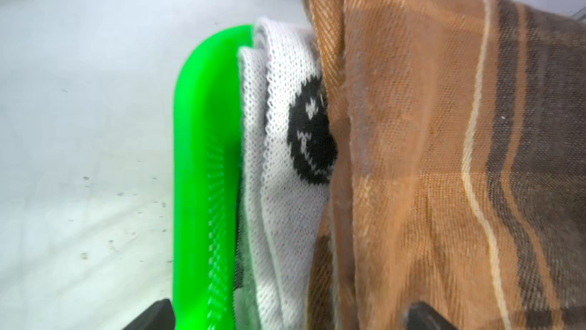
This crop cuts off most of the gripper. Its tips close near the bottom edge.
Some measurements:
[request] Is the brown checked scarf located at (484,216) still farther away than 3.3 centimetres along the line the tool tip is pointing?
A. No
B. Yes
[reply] B.
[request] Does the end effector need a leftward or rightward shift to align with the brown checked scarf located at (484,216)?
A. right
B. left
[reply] A.
